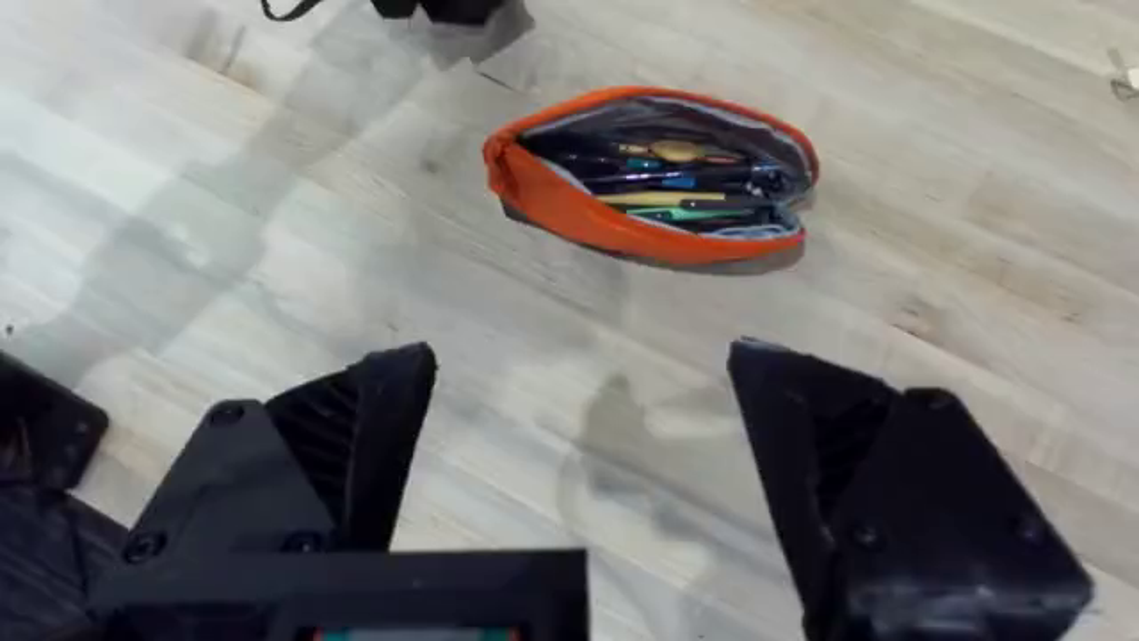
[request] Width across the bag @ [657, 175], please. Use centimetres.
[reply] 11.5 centimetres
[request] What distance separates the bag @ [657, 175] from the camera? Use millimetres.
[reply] 454 millimetres
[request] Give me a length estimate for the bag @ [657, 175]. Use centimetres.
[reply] 23.7 centimetres
